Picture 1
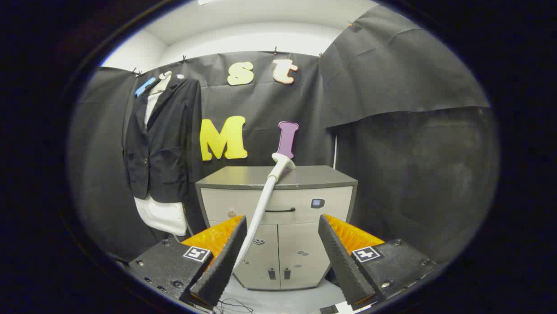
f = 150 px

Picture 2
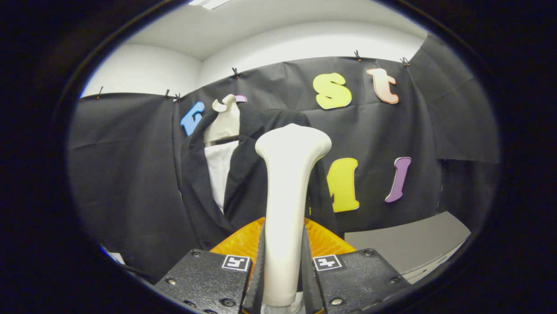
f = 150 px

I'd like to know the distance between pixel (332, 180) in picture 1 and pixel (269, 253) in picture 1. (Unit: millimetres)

about 394 mm

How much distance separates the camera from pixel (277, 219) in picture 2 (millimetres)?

about 107 mm

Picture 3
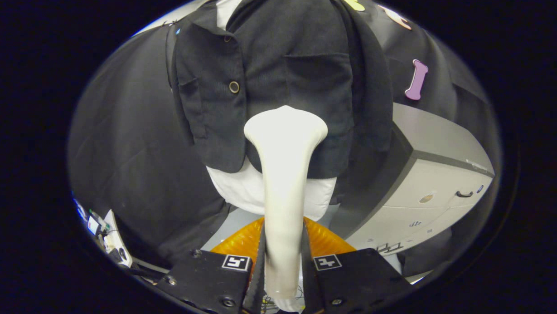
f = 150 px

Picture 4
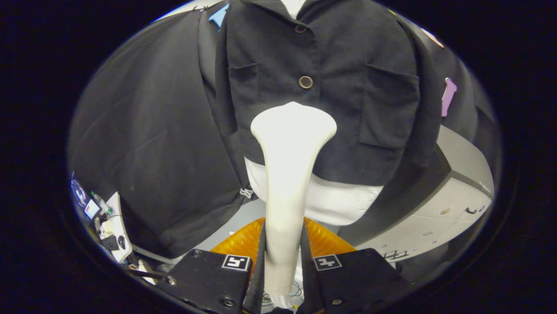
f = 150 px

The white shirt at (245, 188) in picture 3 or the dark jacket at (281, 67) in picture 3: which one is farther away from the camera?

the white shirt

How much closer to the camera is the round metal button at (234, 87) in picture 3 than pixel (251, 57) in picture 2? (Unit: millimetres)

748 mm

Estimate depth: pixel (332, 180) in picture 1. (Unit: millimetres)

about 422 mm

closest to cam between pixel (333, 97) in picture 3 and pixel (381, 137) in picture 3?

pixel (333, 97) in picture 3

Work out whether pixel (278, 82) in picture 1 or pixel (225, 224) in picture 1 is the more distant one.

pixel (278, 82) in picture 1

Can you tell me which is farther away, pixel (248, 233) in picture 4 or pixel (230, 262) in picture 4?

pixel (248, 233) in picture 4

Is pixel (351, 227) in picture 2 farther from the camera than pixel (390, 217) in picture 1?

yes

